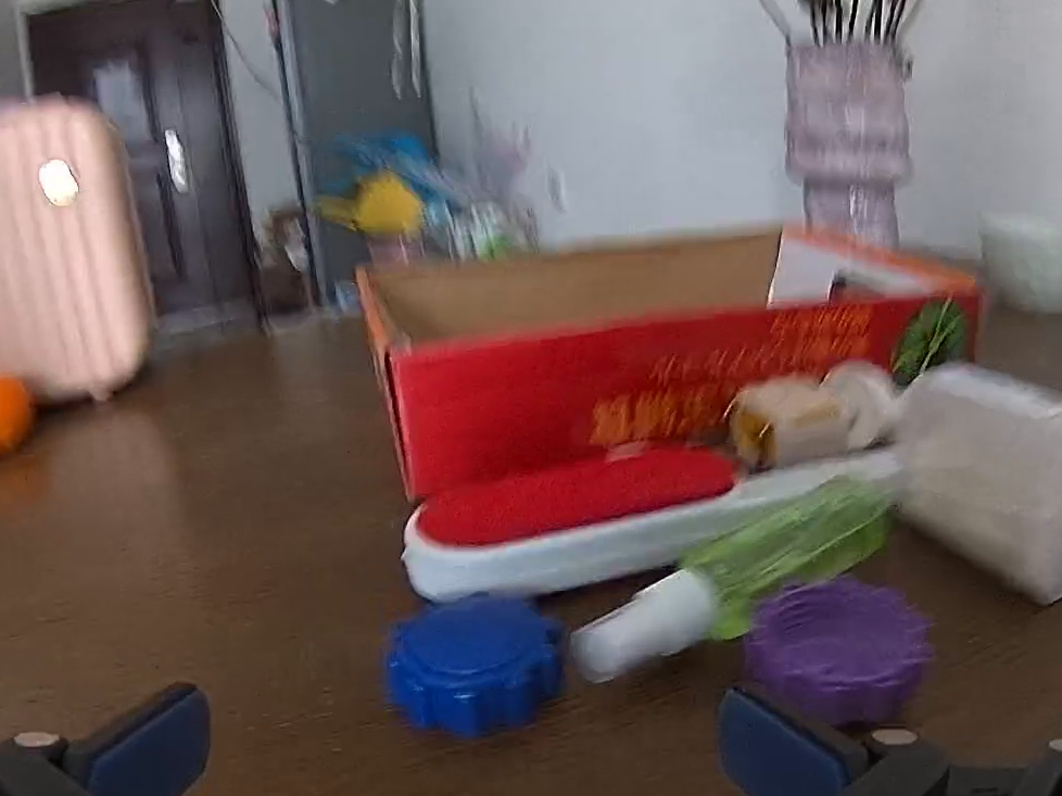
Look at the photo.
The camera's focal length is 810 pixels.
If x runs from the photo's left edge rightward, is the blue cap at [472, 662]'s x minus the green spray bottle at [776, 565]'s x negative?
yes

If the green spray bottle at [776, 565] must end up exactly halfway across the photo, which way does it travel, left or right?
left

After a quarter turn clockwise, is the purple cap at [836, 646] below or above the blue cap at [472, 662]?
below

